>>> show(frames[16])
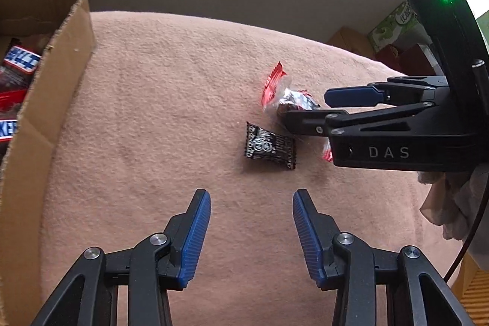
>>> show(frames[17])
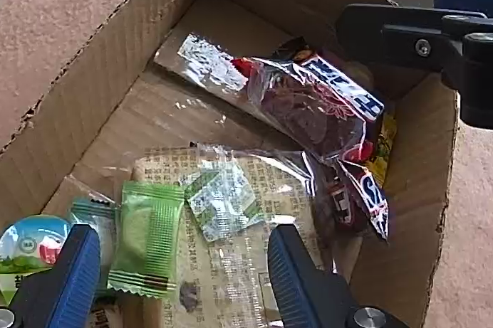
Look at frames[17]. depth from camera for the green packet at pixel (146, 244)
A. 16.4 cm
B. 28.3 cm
A.
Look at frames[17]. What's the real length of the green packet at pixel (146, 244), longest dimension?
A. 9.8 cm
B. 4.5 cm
B.
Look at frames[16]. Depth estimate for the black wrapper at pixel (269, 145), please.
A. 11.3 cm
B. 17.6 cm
B.
